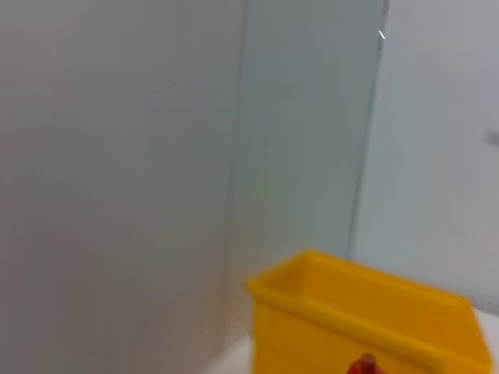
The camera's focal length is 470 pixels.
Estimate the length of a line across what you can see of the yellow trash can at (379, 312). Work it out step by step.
Real size ≈ 21.9 cm
Edges: (253, 312), (473, 312)
Apparent size = 473 − 253 = 220 px
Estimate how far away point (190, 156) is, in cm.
43.3
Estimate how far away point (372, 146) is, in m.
0.826
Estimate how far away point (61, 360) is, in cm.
35.7
